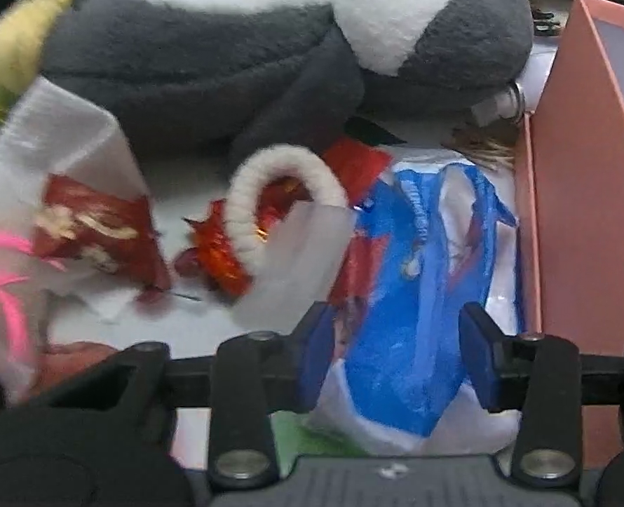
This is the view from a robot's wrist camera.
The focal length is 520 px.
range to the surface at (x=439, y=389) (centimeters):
17.1
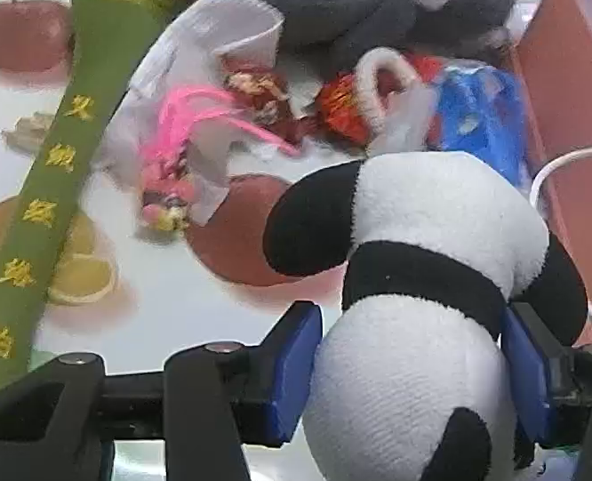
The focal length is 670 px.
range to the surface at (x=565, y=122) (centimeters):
42.6
